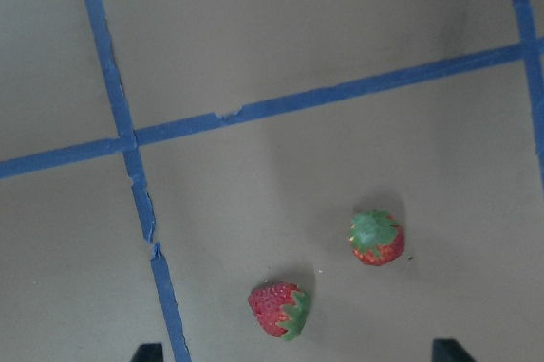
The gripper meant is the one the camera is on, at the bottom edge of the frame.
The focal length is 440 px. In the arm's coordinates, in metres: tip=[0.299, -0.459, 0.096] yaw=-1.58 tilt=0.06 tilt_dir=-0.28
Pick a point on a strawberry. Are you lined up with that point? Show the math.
Strawberry: pixel (280, 305)
Going straight down, the gripper lands at: (281, 284)
Gap right in the image ≈ -0.002 m
Gap up in the image ≈ -0.010 m
Image right, in the arm's axes = (cos(yaw), sin(yaw)) = (cos(-1.58), sin(-1.58)) = (-0.009, -1.000)
Image up, in the arm's axes = (-sin(yaw), cos(yaw)) = (1.000, -0.009)
Move = gap right × image right + gap up × image up = -0.002 × (-0.009, -1.000) + (-0.010) × (1.000, -0.009) = (-0.010, 0.002) m
Goal = tip + move = (0.299, -0.459) + (-0.010, 0.002) = (0.289, -0.457) m
Distance to move = √((-0.010)² + 0.002²) = 0.010 m
Lined up (within 0.02 m)? 0.010 < 0.02, so yes
